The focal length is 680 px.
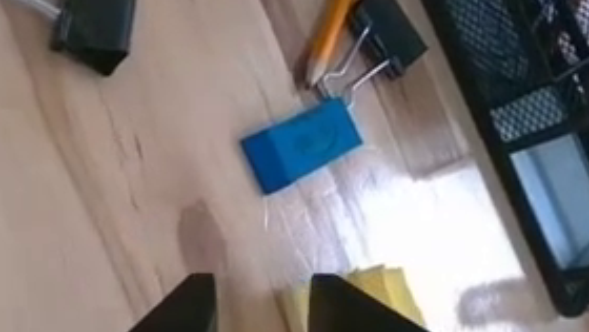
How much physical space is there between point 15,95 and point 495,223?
8.52 inches

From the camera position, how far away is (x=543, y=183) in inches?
13.54

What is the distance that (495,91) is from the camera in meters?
0.32

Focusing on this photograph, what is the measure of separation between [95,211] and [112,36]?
0.153 feet

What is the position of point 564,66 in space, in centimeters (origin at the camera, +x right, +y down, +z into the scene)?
(11.7, -4.4, 31.8)

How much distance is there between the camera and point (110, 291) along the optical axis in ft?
0.55

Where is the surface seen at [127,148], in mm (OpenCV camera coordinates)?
(-46, -5, 185)

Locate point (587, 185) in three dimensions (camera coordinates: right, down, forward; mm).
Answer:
(153, 11, 382)

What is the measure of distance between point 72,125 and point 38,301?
4.7cm

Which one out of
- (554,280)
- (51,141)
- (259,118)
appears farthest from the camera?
(554,280)

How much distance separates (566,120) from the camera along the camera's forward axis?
30.6cm

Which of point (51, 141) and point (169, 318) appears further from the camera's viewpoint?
point (51, 141)

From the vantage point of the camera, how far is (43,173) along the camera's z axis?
0.17 meters

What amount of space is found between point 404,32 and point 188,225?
5.23 inches

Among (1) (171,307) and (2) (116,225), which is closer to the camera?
(1) (171,307)

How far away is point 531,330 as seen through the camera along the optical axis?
30.4cm

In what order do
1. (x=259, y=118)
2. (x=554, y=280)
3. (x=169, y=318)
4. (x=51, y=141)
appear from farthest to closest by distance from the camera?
(x=554, y=280) → (x=259, y=118) → (x=51, y=141) → (x=169, y=318)

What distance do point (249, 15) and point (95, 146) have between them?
8.3 cm

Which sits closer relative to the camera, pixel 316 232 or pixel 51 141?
pixel 51 141

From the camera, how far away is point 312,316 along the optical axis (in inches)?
4.09

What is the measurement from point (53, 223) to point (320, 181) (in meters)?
0.10

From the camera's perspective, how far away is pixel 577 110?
1.004 feet

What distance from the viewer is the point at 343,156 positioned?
0.25m
